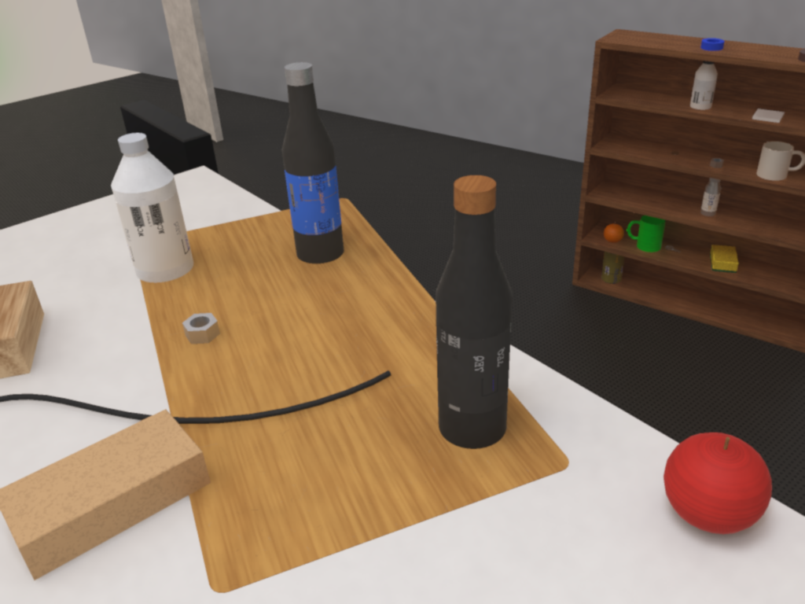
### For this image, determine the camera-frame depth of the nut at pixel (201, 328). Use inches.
30.4 inches.

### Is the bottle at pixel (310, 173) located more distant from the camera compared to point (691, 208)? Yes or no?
No.

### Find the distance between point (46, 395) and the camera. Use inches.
27.8 inches.

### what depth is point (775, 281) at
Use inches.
85.7 inches.

